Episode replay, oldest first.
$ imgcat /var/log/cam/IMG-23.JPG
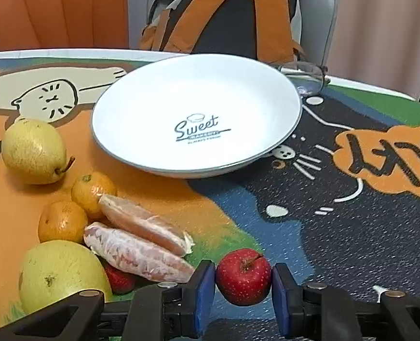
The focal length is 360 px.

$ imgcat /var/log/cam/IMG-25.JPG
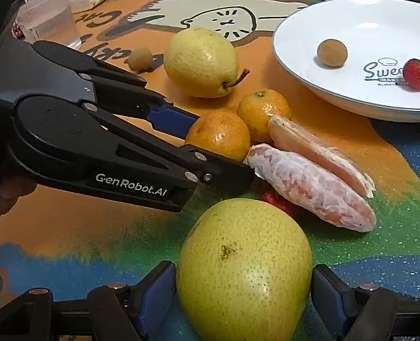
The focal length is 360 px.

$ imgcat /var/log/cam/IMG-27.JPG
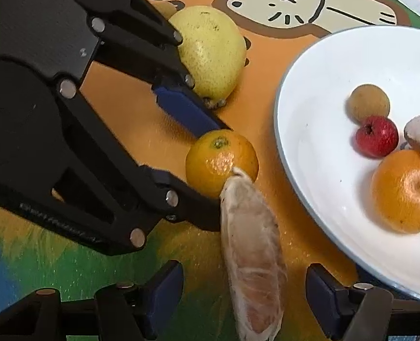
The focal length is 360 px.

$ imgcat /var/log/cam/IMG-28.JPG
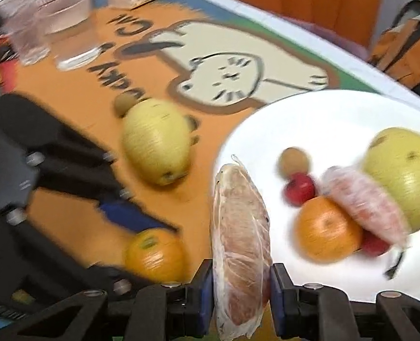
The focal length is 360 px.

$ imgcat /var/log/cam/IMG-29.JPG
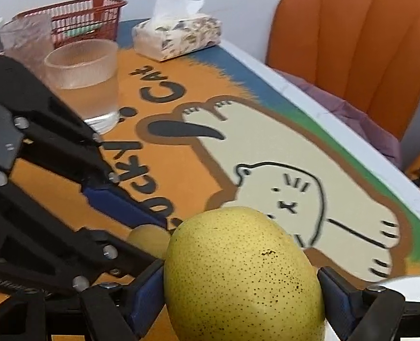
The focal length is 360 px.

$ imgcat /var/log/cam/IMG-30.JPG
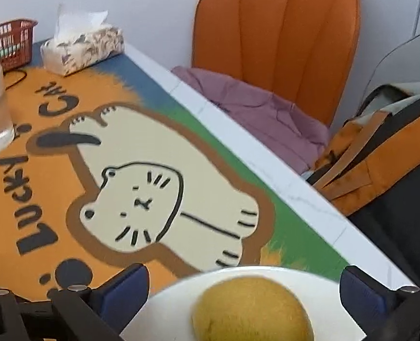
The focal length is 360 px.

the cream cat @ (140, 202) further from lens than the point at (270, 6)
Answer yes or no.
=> no
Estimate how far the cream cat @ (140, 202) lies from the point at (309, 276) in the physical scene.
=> 19 centimetres
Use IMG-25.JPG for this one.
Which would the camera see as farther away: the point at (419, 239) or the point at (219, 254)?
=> the point at (419, 239)
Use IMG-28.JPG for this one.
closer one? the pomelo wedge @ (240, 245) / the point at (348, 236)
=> the pomelo wedge @ (240, 245)
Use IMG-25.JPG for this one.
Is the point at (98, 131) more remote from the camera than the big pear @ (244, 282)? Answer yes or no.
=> yes
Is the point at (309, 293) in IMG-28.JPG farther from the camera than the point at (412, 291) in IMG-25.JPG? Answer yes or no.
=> no
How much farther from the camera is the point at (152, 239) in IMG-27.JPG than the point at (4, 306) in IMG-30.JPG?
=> 12 centimetres
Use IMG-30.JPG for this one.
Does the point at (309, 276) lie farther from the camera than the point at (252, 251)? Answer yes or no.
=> no
